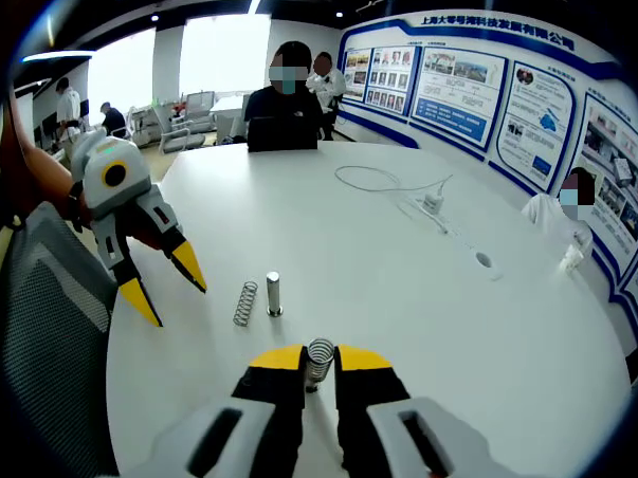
[request] distance from the spot at <357, 360> to the spring at <319, 357>?
[reply] 0.038 meters.
[request] Let me know the depth of the spring at <319, 357>.
[reply] 0.114 meters.
[request] how far behind the spot at <218, 216>, depth-wise, is the spot at <292, 200>?
[reply] 0.064 meters.
[request] Camera-to-spot at <472, 262> range?
[reply] 0.332 meters.
[request] Say how much deeper the spot at <470, 145> sits than the spot at <357, 360>.
[reply] 1.652 meters.
[request] How far back from the lens is the spot at <149, 329>?
[reply] 0.177 meters.
[request] distance camera the spot at <186, 307>
[reply] 0.211 meters.
[request] Between the spot at <472, 262> and the spot at <218, 216>, how far is it?
[reply] 0.455 meters.
